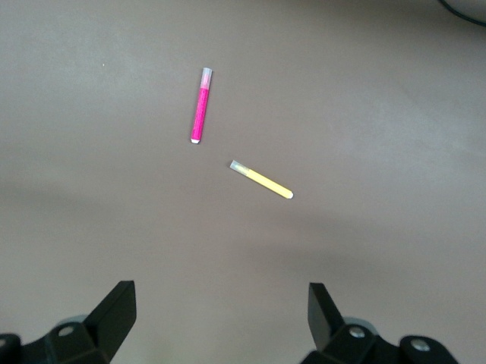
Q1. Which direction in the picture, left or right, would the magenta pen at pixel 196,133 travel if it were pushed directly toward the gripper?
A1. right

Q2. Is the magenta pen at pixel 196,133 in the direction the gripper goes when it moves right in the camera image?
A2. no

